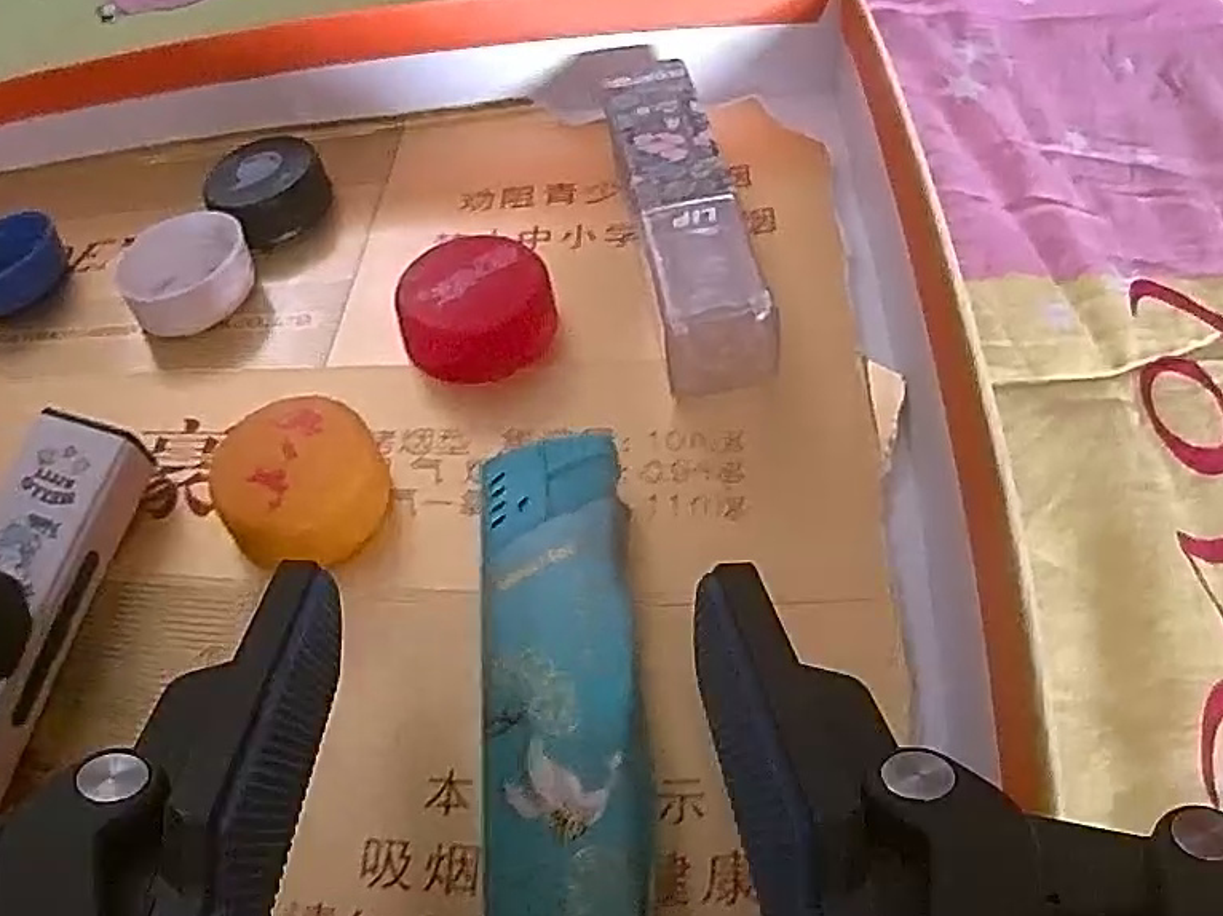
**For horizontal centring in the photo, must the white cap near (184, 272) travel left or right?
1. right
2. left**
1.

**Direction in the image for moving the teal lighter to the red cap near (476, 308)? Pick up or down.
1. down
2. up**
2.

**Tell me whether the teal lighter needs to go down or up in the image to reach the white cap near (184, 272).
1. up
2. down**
1.

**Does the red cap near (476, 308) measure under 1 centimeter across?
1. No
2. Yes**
1.

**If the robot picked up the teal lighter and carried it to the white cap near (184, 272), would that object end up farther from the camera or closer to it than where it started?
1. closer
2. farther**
2.

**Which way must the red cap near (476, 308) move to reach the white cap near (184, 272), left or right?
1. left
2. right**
1.

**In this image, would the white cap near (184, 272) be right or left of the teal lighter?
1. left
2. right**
1.

